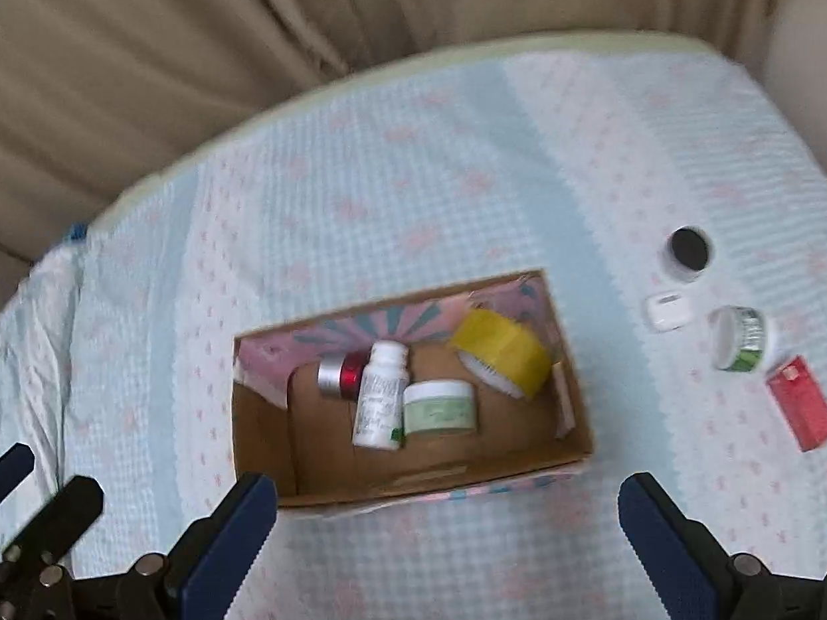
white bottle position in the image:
<380, 398>
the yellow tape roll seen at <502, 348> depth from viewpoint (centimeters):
33.4
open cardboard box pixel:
<568, 438>
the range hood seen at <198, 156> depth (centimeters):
can't see any range hood
